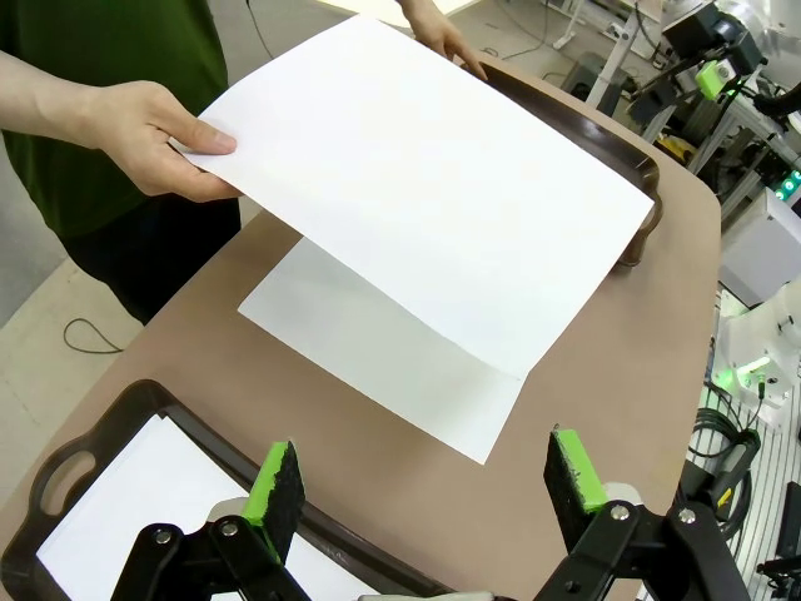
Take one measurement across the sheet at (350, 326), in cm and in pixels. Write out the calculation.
Physical span ~ 29.6 cm
Opposite edges: (269, 273), (502, 426)
Span in the image = sqrt((502 - 269)**2 + (426 - 273)**2) = 279 px
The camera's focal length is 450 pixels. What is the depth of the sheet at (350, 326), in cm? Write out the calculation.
Distance from the camera = focal length * physical span / span in the image = 450 * 29.6 / 279 = 47.7 cm
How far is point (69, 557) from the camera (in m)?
0.29
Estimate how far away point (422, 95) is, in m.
0.34
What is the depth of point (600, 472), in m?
0.43
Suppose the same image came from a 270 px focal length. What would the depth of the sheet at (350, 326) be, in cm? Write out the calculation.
Distance from the camera = focal length * physical span / span in the image = 270 * 29.6 / 279 = 28.6 cm
